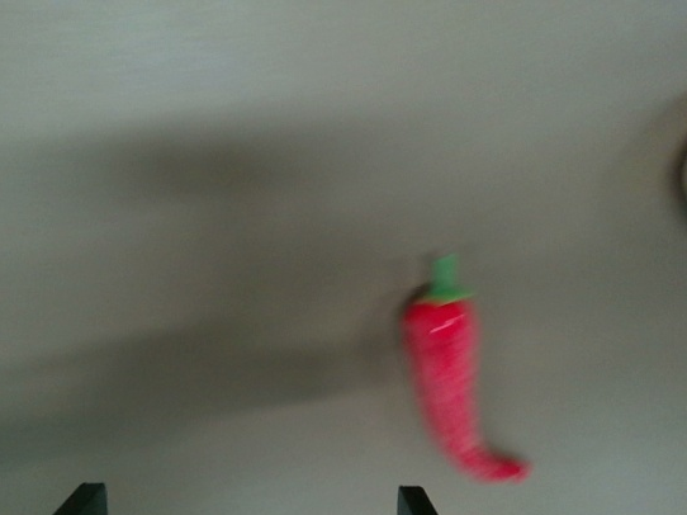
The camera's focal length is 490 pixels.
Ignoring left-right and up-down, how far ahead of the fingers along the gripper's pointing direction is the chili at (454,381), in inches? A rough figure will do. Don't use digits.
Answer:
three inches
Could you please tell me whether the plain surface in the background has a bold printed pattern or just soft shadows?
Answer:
Just soft shadows
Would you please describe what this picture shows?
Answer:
A slightly blurry view of a red chili pepper with a green stem lying on a plain grey surface, with two dark gripper tips at the bottom edge.
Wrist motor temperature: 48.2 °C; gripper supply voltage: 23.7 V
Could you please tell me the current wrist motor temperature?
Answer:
48.2 °C
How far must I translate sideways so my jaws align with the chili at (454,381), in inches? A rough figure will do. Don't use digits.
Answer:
right four inches
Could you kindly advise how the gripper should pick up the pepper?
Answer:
Gently, around the middle of its body
